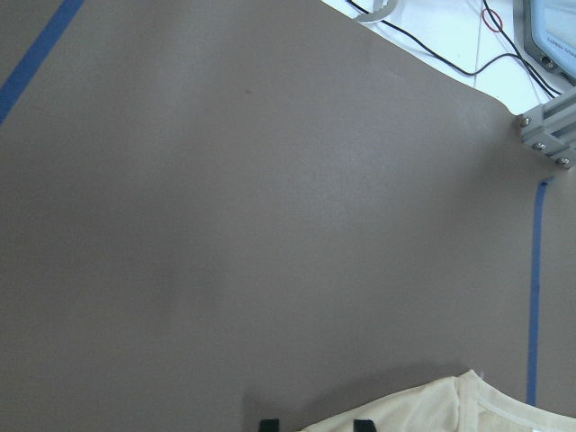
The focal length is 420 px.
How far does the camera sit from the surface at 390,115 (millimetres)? 339
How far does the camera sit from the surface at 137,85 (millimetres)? 260
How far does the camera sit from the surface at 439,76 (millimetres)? 377
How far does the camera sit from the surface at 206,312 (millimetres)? 237
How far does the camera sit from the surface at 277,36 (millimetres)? 316
